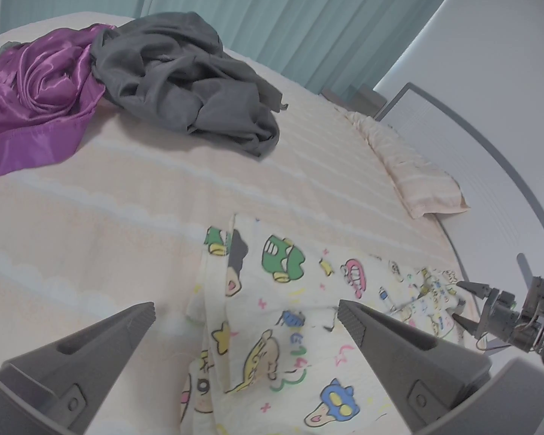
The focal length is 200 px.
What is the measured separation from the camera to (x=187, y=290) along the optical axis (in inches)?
5.16

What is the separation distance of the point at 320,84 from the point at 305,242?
1.582 metres

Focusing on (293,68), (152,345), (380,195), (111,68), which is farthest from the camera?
(293,68)

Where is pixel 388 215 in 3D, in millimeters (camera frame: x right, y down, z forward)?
(283, -2, 445)

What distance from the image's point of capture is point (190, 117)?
181mm

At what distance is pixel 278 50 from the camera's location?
1066 millimetres

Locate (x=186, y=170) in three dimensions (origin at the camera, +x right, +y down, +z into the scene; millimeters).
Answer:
(-92, -51, 195)

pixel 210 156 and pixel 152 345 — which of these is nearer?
pixel 152 345

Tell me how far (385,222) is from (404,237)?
81 mm

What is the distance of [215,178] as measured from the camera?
212 mm

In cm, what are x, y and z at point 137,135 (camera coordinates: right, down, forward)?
(-15.4, -9.6, 18.4)

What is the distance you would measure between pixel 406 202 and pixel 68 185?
0.812m

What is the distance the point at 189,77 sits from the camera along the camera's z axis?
194 mm

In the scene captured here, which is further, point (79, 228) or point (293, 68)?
point (293, 68)

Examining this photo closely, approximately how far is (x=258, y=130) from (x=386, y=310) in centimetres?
29.0

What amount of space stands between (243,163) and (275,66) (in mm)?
1342

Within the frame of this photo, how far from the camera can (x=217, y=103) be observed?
204 mm

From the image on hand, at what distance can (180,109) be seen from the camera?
17.2cm

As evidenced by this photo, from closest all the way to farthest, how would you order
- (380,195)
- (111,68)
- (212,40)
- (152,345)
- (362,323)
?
(362,323) → (152,345) → (111,68) → (212,40) → (380,195)

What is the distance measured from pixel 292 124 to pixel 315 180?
0.204 meters

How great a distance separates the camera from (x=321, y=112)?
735 millimetres

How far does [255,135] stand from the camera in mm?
247

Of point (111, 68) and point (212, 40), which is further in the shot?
point (212, 40)
